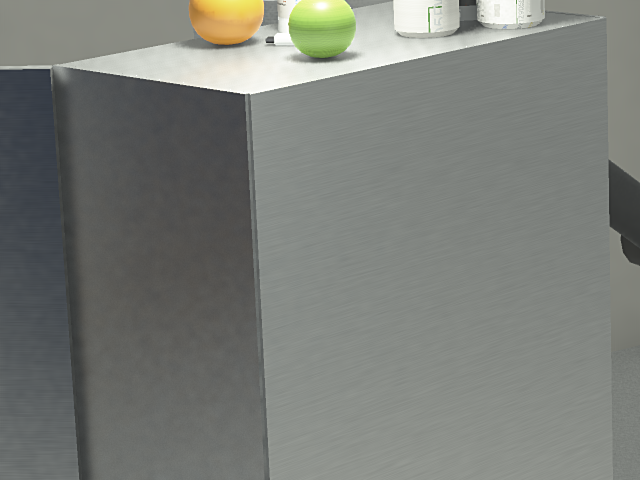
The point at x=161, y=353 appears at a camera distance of 2.23 meters.
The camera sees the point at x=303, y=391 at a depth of 2.17 meters.
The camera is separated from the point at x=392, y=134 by 2.21 meters.
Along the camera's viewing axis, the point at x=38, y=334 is 2.32 meters out.
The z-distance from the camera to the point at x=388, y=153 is 2.21 meters.
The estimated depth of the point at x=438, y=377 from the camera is 2.30 meters.
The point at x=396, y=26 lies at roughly 2.34 meters from the camera.
